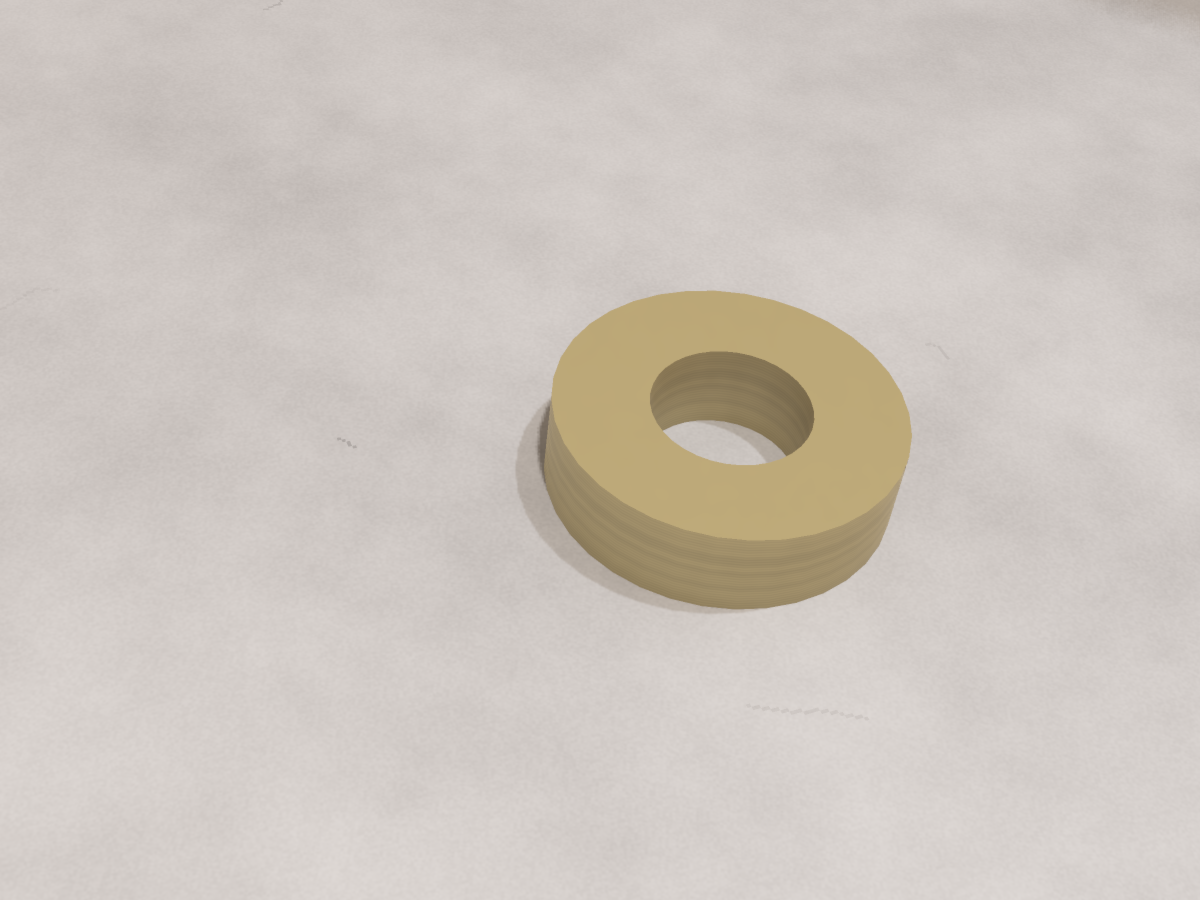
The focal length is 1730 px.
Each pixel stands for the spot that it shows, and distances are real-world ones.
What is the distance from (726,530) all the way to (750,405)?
0.05m

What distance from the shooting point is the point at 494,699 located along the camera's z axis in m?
0.30

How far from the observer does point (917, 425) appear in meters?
0.36

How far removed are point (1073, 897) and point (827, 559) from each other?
7.3cm

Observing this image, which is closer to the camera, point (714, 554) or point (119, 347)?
point (714, 554)

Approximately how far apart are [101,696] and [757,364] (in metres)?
0.14

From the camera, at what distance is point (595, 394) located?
1.089 feet

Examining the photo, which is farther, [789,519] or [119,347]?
[119,347]

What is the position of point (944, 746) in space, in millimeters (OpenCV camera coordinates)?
(61, 52, 304)

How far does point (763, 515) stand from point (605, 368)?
0.153 feet

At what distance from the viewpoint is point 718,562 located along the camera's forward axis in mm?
313

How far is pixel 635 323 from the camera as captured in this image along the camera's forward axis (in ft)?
1.14

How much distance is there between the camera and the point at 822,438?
1.080 ft

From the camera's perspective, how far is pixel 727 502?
31.5cm

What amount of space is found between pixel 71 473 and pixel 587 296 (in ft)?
0.39

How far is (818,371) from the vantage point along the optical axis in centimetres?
34.3

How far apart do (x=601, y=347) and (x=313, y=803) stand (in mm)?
109

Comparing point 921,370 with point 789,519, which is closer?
point 789,519

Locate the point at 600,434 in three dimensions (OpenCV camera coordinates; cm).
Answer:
(0.0, -0.3, 32.4)

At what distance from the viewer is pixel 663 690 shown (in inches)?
12.07

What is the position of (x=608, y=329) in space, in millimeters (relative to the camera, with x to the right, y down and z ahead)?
(2, -24, 346)
